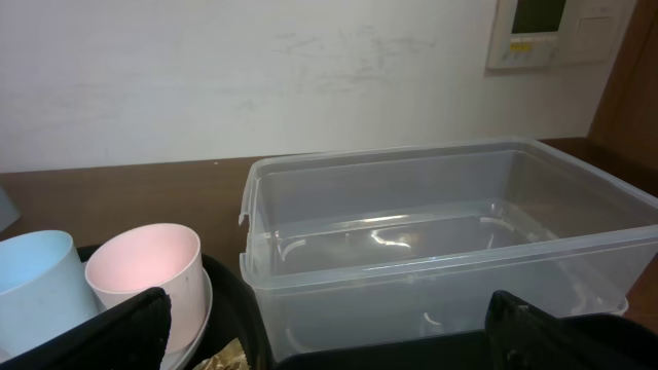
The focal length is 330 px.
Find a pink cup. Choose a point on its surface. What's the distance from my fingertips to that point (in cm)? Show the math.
Where the fingertips would meet: pixel (325, 306), depth ≈ 9.5 cm
Pink cup: pixel (149, 257), depth ≈ 27.6 cm
Ahead = object depth - fingertip depth = 27.6 - 9.5 = 18.1 cm
Right of the fingertips ≈ -14.6 cm
Down from the fingertips ≈ 2.6 cm
Total distance = √(ahead² + right² + down²) = √(18.1² + (-14.6)² + 2.6²) = 23.4 cm
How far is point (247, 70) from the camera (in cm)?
55.8
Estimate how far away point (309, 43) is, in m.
0.547
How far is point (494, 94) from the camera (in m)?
0.615
